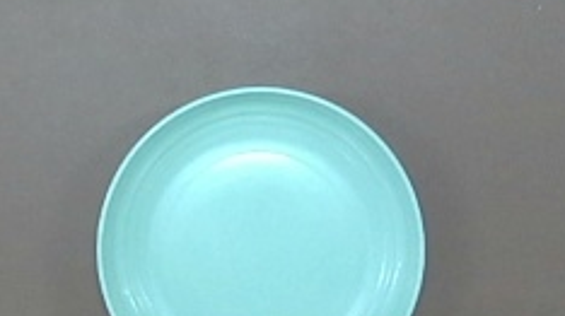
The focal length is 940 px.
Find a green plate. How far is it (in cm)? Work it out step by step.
Pixel: (264, 254)
Endpoints: (97, 249), (423, 249)
Span in the image = 423 − 97 = 326 px
Actual span ≈ 19.7 cm
Distance from the camera = focal length × actual span ÷ span in the image = 940 × 19.7 ÷ 326 = 56.8 cm
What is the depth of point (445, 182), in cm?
58.9
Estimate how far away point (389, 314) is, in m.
0.573
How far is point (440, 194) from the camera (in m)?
0.589
